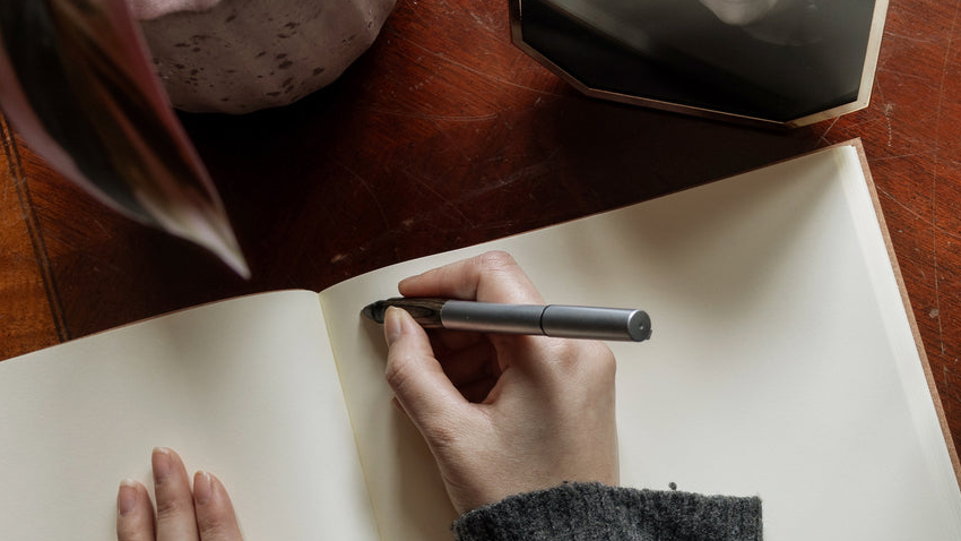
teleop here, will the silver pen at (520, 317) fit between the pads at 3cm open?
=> Yep
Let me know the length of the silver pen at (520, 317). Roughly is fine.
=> 13cm
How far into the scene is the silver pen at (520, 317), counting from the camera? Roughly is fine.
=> 63cm
